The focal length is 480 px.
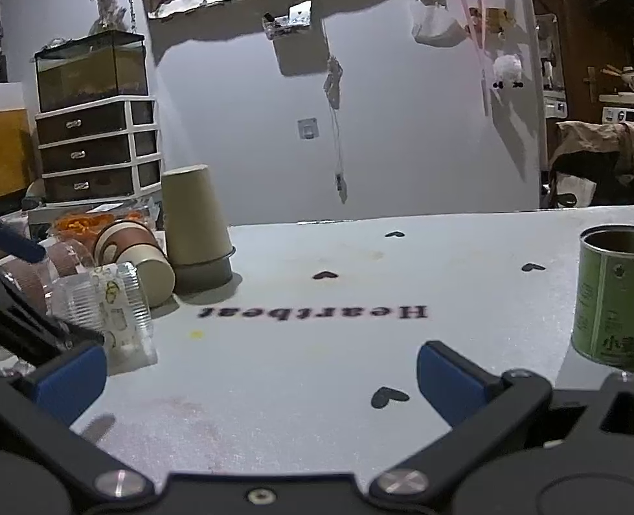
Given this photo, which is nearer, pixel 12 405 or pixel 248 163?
pixel 12 405

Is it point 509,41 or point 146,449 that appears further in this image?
point 509,41

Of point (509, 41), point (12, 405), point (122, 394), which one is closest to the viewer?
point (12, 405)

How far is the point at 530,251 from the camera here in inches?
20.82

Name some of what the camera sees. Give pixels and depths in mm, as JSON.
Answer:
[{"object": "green tin", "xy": [622, 295], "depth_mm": 269}, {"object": "tan paper cup", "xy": [194, 233], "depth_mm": 502}]

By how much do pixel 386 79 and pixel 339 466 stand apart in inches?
45.37

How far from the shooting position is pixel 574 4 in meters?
2.692

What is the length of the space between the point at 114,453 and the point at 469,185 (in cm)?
118.5

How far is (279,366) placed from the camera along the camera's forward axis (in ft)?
1.141

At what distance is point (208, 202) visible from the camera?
0.505m

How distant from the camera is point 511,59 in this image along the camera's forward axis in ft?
3.634

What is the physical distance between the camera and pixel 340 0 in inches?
45.89

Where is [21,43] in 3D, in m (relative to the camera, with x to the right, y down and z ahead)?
(-1.038, -0.755, 1.353)

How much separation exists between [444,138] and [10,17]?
1.552m

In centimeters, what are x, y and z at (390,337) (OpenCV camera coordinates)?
(5.8, 6.3, 37.6)

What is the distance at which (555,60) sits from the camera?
286.2 cm

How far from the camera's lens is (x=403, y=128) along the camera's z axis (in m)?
1.252

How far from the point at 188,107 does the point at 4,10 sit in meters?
0.890
